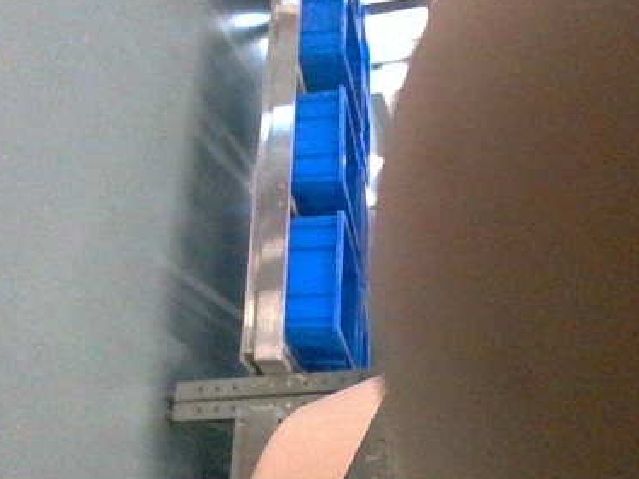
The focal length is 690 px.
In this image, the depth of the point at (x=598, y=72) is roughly 1.7 in.
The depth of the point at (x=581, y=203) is 1.7 in.
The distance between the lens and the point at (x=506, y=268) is 1.9 in.
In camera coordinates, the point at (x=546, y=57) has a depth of 1.8 in.
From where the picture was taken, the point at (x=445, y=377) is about 2.0 in away.
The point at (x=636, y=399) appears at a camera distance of 1.7 in.
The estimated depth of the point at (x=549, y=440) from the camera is 1.8 in.
